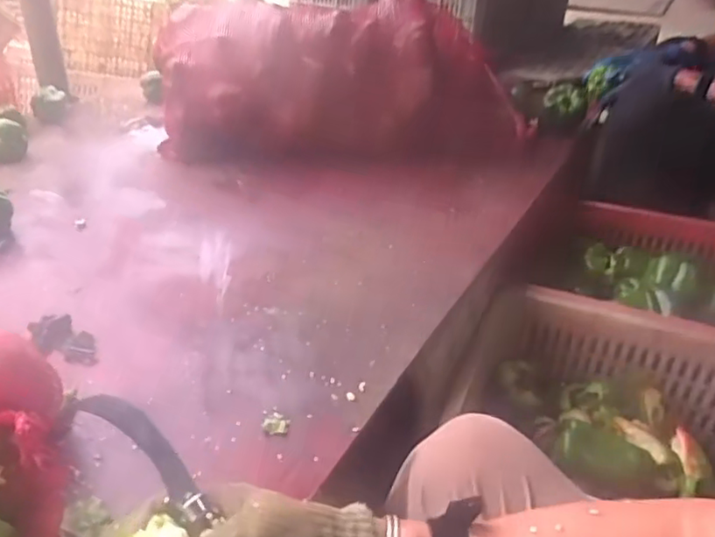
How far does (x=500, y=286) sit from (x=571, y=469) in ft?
0.891

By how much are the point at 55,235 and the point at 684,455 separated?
930mm

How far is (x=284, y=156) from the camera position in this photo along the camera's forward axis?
1133mm

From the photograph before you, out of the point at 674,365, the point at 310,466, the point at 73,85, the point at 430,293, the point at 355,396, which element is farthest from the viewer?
the point at 73,85

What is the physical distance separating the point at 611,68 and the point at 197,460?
1.071 metres

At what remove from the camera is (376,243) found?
85.2cm

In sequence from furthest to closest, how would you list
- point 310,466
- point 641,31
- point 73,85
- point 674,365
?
point 641,31, point 73,85, point 674,365, point 310,466

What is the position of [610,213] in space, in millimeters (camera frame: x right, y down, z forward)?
(437, -97, 1112)

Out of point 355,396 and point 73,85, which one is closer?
point 355,396

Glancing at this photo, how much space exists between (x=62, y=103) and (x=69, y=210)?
1.602ft

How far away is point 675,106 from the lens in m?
1.099

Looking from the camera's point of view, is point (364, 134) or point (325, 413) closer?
point (325, 413)

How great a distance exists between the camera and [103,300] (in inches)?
30.14

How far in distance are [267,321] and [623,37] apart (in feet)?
6.570

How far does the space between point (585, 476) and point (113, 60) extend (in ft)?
6.482

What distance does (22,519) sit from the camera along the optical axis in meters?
0.447

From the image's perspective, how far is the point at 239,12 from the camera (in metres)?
1.147

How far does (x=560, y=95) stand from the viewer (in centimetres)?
118.6

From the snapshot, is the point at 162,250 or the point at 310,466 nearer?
the point at 310,466

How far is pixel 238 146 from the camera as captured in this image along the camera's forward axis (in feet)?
3.686

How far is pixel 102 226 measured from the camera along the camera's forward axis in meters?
0.957

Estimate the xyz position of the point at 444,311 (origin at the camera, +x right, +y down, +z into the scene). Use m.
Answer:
(0.105, 0.053, 0.769)

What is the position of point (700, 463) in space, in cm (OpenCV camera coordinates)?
(40.6, 23.3, 77.3)
